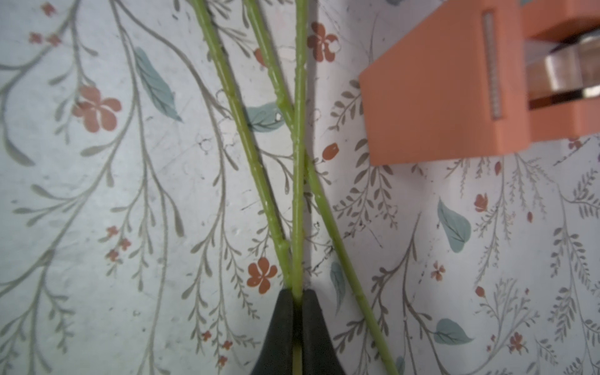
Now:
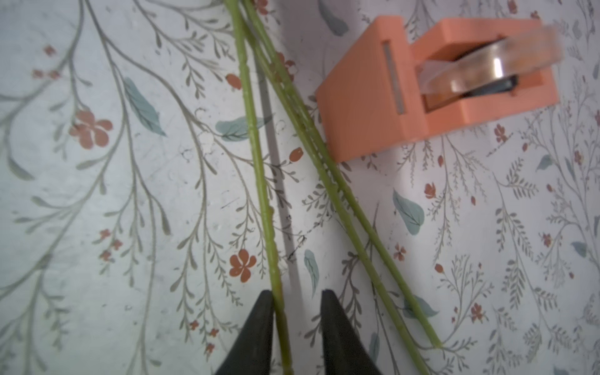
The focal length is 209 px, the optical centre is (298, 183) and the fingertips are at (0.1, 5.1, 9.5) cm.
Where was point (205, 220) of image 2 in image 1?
[223, 222]
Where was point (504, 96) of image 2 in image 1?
out of view
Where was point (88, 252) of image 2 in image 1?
[94, 250]
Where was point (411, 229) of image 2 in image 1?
[454, 245]
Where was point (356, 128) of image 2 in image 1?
[415, 128]
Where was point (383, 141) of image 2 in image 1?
[459, 150]
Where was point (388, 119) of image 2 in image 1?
[475, 122]
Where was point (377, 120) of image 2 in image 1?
[454, 122]
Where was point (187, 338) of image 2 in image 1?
[198, 349]
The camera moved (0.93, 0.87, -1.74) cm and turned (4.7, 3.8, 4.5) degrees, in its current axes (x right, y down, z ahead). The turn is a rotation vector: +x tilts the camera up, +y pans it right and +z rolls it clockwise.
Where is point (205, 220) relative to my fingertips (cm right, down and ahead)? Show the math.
Same point in image 1: (223, 222)
Lens distortion: small
Without the rotation = (223, 222) rotated by (-4.7, -3.8, -4.5) degrees = (209, 248)
Shift in y = 248 - 220 = 28 px
Pixels from centre = 248 - 183 = 65 px
Depth = (focal length × move down - pixels from centre × move ahead) / shift = (209 × 0.87 - 65 × (-1.74)) / 28 = (181.83 - (-113.1)) / 28 = 294.93 / 28 = 10.5 cm
Right of the camera ≈ -4.6 cm
Down from the camera ≈ 1.7 cm
From the fingertips = (right, down, depth) - fingertips = (-4.6, 1.7, 10.5) - (0.1, 5.1, 9.5) = (-4.7, -3.4, 1.0) cm
Between the fingers? no
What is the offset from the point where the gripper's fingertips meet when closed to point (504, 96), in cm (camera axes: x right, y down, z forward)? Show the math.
Same point in image 1: out of view, so can't triangulate
Estimated depth ≈ 9.6 cm
Right of the camera ≈ 9.5 cm
Down from the camera ≈ -3.8 cm
From the fingertips = (right, down, depth) - fingertips = (9.5, -3.8, 9.6) - (0.1, 5.1, 9.5) = (9.4, -8.9, 0.1) cm
Between the fingers? no
